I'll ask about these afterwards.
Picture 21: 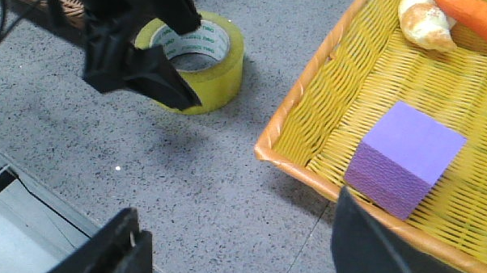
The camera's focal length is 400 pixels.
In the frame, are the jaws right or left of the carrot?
left
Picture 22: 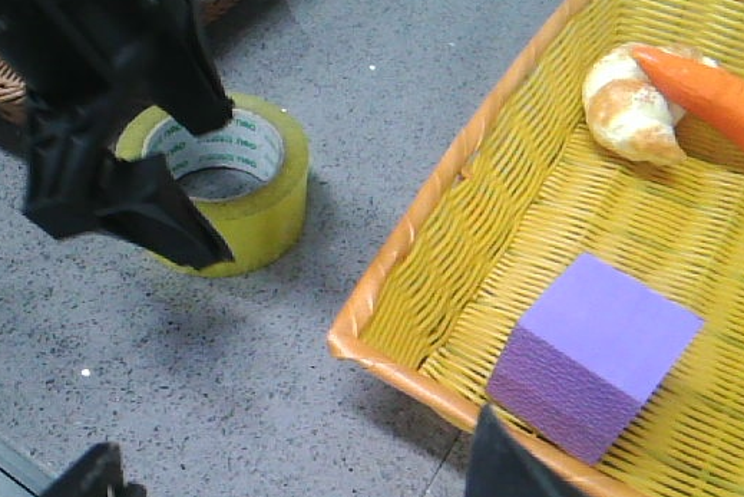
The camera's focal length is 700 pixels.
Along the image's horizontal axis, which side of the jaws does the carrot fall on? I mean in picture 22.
right
